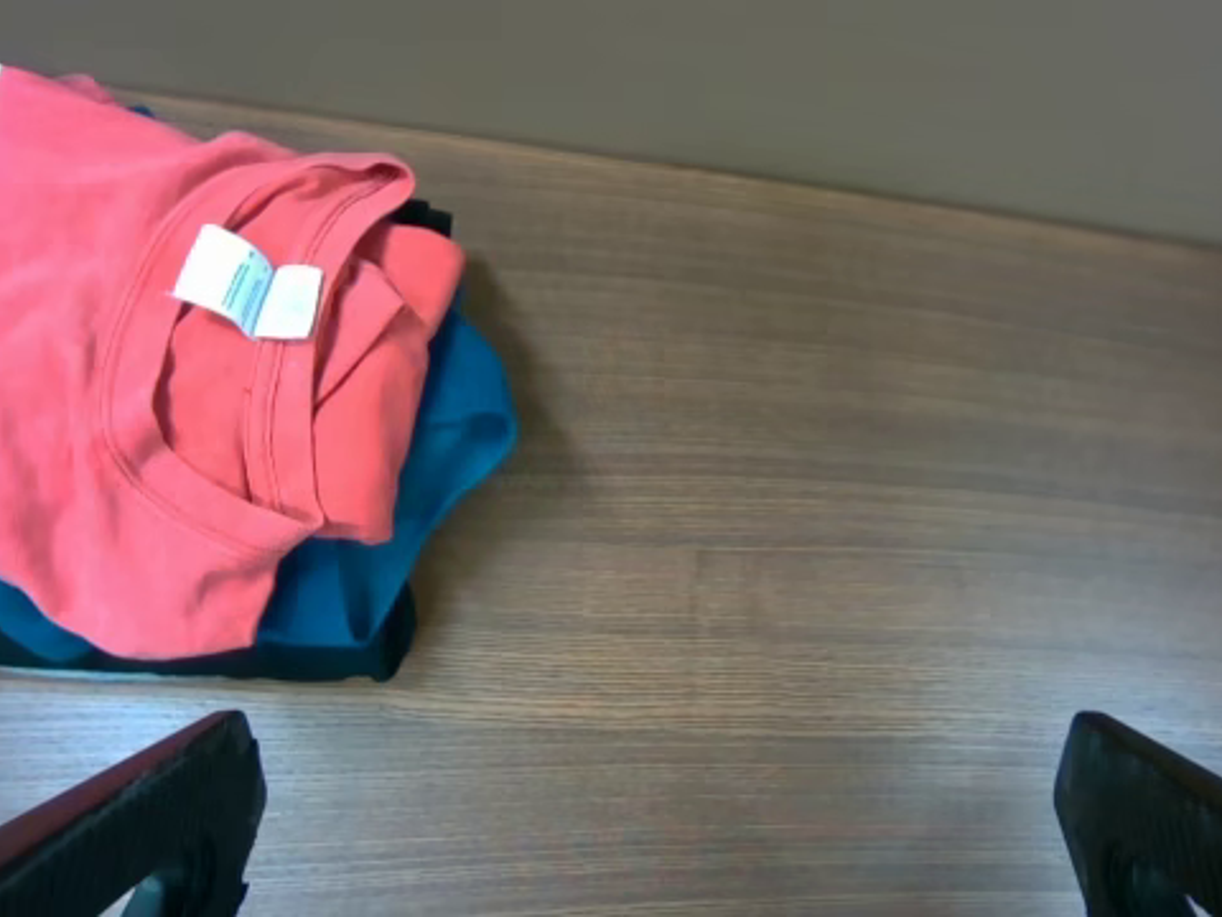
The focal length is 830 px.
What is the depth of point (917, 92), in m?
0.525
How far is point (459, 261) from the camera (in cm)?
40.1
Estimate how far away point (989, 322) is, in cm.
59.1
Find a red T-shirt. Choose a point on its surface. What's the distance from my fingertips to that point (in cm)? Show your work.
Where the fingertips would meet: at (657, 753), depth ≈ 9.5 cm
Red T-shirt: at (123, 447), depth ≈ 30.8 cm
Ahead = object depth - fingertip depth = 30.8 - 9.5 = 21.3 cm
Right of the fingertips ≈ -20.3 cm
Down from the fingertips ≈ -3.9 cm
Straight-line distance = √(ahead² + right² + down²) = √(21.3² + (-20.3)² + (-3.9)²) = 29.7 cm
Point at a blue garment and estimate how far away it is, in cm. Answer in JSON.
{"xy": [339, 582], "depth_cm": 35.1}
